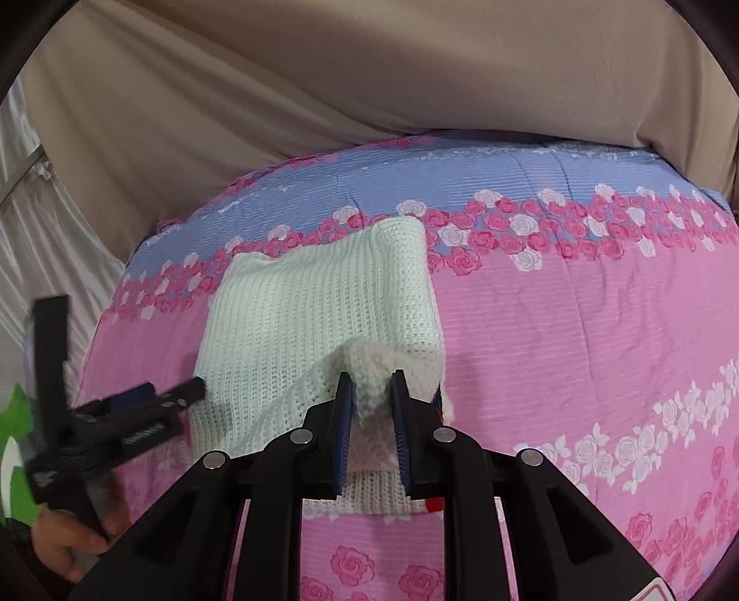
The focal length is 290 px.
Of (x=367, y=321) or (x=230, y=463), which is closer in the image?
(x=230, y=463)

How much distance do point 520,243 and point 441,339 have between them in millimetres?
169

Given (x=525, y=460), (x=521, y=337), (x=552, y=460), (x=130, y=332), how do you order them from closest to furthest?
(x=525, y=460) → (x=552, y=460) → (x=521, y=337) → (x=130, y=332)

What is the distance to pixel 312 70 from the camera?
0.320 metres

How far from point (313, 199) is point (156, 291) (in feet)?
1.049

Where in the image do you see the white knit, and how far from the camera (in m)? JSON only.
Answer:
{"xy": [300, 324], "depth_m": 0.209}

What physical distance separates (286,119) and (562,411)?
0.595 m

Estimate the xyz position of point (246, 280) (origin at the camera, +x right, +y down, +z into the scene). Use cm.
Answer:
(-11.7, -2.6, 24.8)

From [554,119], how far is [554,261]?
0.933 ft

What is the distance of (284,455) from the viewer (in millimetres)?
69

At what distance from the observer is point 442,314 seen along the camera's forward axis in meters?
0.243

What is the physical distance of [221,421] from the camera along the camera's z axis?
0.616ft

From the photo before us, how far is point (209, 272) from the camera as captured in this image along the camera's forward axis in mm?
368

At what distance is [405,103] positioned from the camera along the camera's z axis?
36.9cm

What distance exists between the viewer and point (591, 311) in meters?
0.201

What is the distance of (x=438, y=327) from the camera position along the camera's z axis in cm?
17.5

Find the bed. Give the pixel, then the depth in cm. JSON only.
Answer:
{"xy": [578, 324], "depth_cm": 20.1}

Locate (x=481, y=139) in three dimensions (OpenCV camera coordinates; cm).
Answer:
(19.4, -29.4, 39.9)
